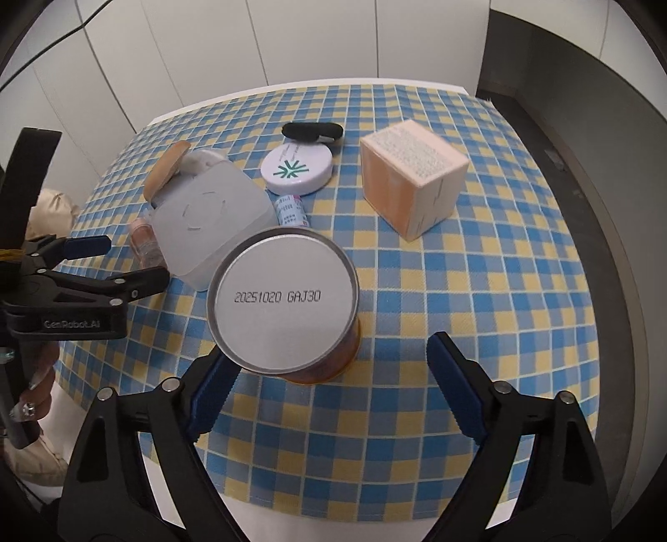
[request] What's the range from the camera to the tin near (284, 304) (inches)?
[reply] 3.4 in.
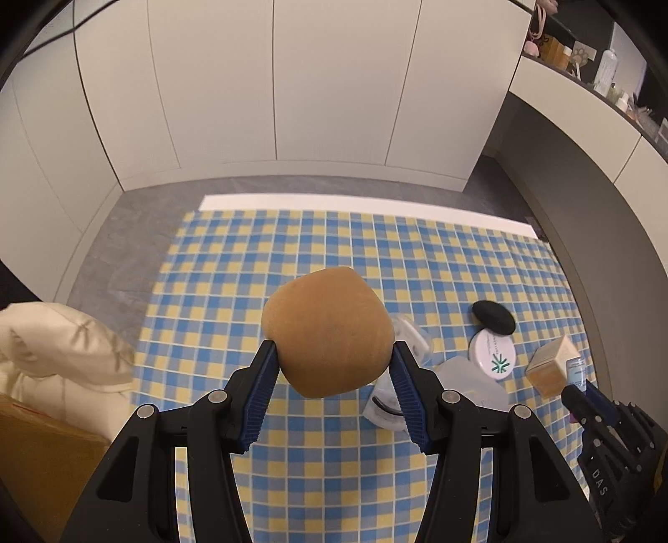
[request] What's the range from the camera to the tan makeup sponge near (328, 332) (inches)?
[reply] 4.1 in.
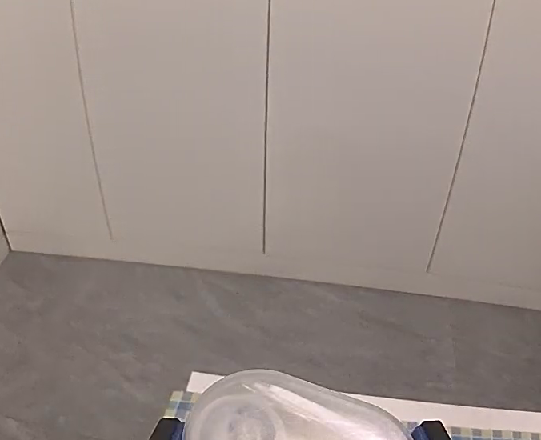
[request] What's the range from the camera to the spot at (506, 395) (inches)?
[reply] 43.3 in.
